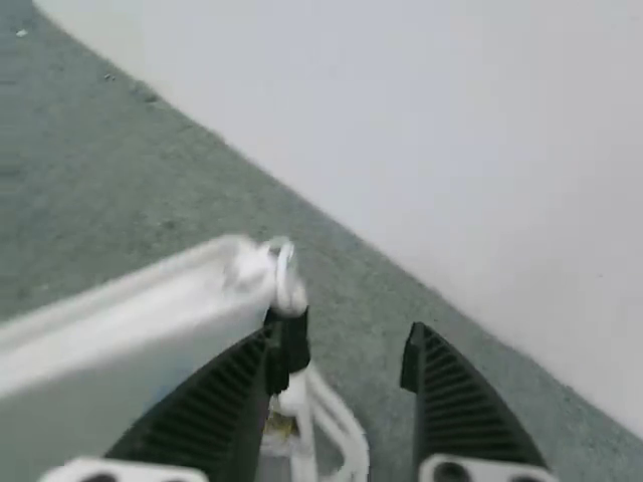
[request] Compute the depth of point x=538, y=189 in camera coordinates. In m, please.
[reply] 0.376 m
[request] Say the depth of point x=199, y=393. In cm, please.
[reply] 9.6 cm
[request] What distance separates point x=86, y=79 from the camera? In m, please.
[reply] 0.480 m
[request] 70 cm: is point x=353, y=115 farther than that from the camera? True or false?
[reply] false
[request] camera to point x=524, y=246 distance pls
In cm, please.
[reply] 41.4 cm
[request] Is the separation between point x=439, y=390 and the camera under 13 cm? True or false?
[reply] true
